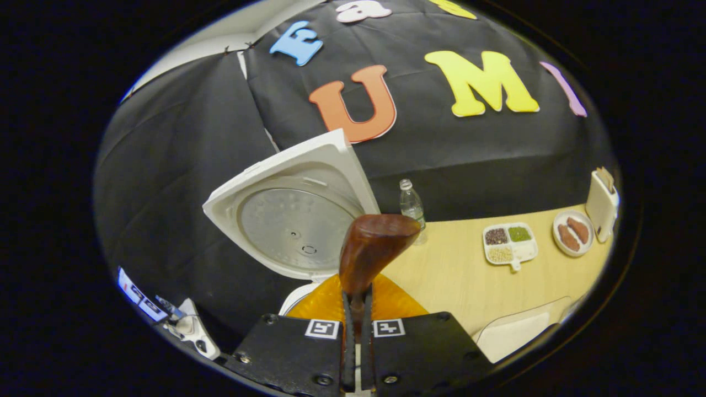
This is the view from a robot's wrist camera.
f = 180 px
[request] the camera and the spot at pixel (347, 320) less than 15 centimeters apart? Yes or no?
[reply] yes
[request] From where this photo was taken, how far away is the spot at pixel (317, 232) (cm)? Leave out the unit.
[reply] 20.7
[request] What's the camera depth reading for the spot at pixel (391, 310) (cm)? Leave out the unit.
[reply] 8.2
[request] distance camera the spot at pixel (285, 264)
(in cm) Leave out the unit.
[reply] 25.8
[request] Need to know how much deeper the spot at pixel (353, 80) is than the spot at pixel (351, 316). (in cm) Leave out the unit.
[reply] 41.5
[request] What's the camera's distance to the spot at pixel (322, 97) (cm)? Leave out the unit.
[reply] 55.7
